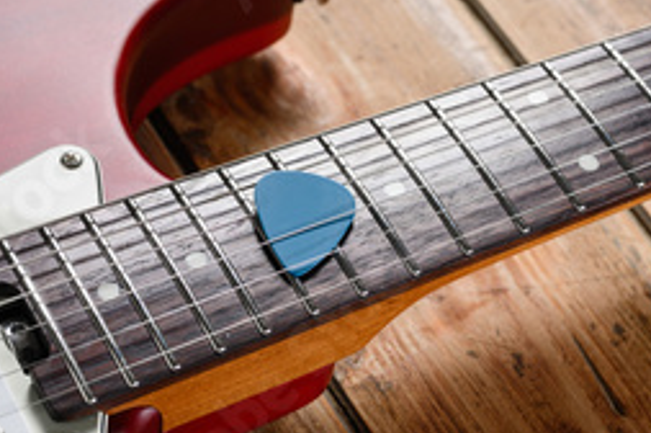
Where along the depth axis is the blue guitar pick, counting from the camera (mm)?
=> 548 mm, roughly.
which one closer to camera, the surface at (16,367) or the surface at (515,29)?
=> The surface at (16,367), it seems.
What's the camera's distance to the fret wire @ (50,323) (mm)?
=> It's about 530 mm away.
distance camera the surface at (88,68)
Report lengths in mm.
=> The surface at (88,68) sits about 578 mm away.
